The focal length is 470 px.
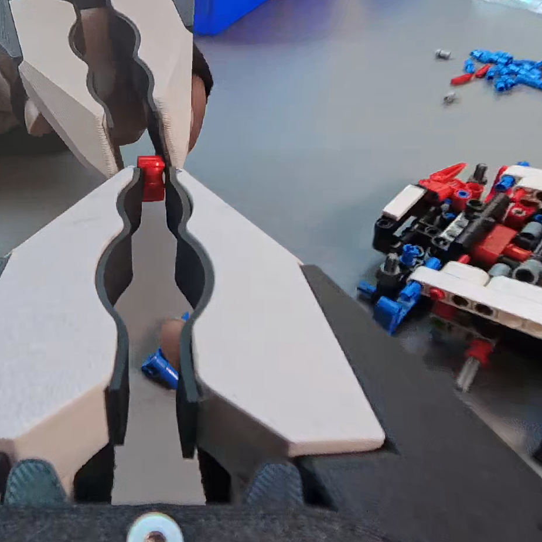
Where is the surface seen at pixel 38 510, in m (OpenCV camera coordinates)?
(-0.026, 0.026, 0.051)

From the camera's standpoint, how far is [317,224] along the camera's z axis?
0.272m

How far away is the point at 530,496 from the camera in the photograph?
0.602 feet

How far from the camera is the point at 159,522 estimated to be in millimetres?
54

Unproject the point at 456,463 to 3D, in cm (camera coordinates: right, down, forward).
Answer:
(2.2, 2.4, 7.2)

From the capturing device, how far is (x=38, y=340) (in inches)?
2.86

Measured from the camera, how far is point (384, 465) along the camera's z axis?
2.74 inches

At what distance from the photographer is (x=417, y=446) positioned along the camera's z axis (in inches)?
2.85

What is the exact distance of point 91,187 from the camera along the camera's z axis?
29.3 centimetres

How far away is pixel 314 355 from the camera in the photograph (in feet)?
0.267

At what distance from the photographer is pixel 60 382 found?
6.8 centimetres
